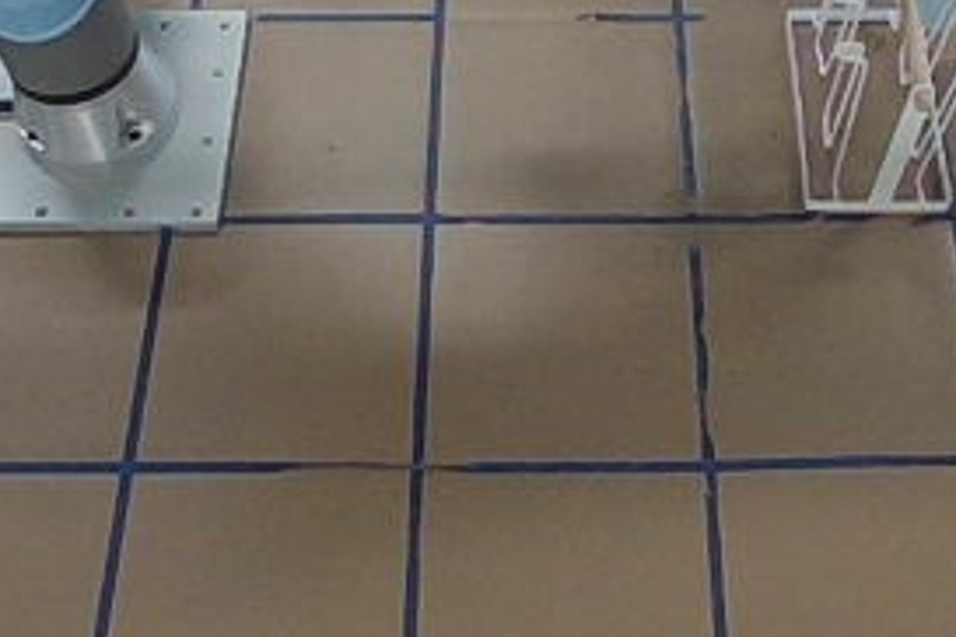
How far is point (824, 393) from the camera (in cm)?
109.2
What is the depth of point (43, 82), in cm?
109.9
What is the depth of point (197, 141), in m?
1.212
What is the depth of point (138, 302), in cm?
114.3
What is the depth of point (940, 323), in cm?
112.4
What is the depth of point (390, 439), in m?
1.077
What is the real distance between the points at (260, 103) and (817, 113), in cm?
53.6
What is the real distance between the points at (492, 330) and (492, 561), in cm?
20.6
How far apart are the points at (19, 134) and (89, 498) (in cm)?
36.5
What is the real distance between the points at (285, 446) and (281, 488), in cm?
3.7
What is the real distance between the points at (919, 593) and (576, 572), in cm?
26.8
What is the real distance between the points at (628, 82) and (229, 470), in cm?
52.6
